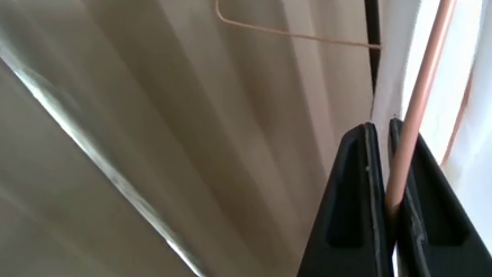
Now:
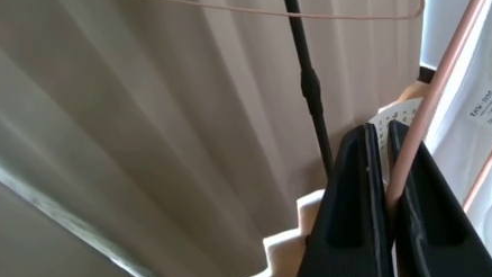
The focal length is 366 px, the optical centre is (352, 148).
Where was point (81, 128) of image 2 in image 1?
[163, 122]
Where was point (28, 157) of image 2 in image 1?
[116, 142]
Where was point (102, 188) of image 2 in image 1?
[172, 178]
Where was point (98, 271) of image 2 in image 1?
[155, 252]
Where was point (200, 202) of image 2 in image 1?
[256, 203]
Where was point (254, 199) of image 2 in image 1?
[307, 209]
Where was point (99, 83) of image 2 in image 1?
[185, 84]
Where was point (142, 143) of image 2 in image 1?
[213, 142]
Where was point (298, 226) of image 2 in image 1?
hidden
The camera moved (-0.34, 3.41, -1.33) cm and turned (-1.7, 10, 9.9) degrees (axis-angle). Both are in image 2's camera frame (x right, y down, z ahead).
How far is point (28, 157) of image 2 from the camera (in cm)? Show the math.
Same point in image 1: (116, 142)
Lens distortion: small
Corrected for the turn = (116, 142) rotated by (1.7, -10, -9.9) degrees = (15, 182)
Shift in y = 182 - 157 = 25 px
Pixels from centre = 182 - 148 = 34 px
Depth = (focal length * move down - pixels from centre * move ahead) / shift = (366 * 3.41 - 34 * (-1.33)) / 25 = (1248.06 - (-45.22)) / 25 = 1293.28 / 25 = 51.7 cm
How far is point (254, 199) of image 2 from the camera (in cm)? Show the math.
Same point in image 1: (307, 209)
Lens distortion: small
Corrected for the turn = (307, 209) rotated by (1.7, -10, -9.9) degrees = (252, 212)
Shift in y = 212 - 199 = 13 px
Pixels from centre = 212 - 148 = 64 px
Depth = (focal length * move down - pixels from centre * move ahead) / shift = (366 * 3.41 - 64 * (-1.33)) / 13 = (1248.06 - (-85.12)) / 13 = 1333.18 / 13 = 102.6 cm
